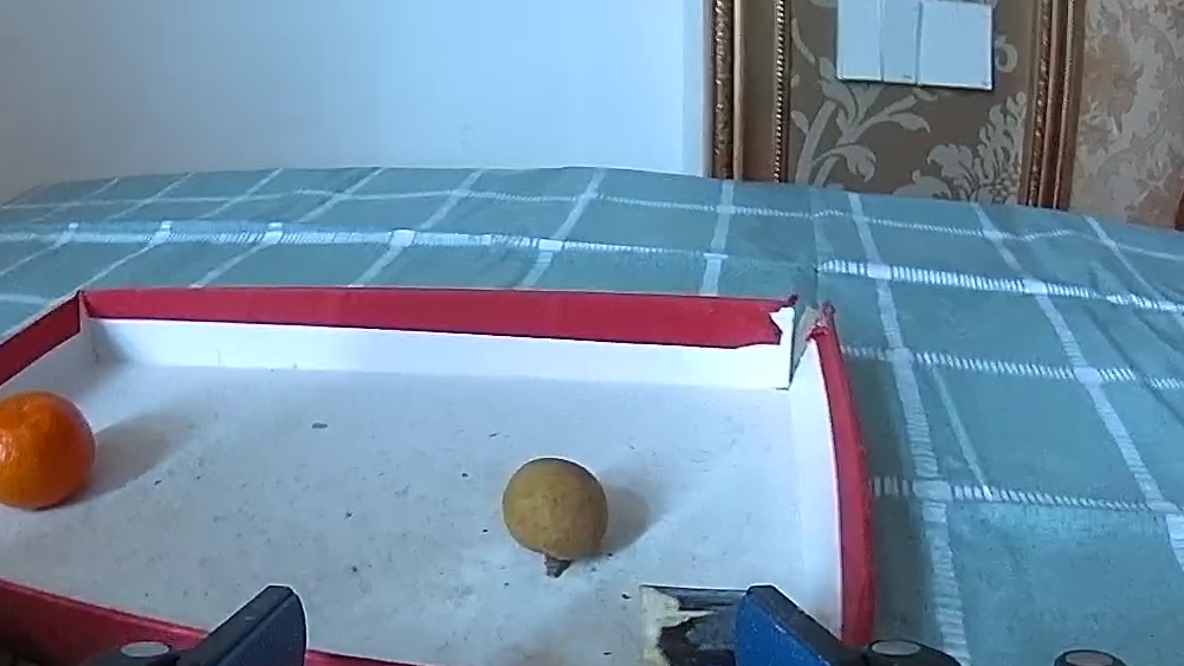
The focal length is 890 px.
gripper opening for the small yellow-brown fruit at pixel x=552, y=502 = 3.2 centimetres
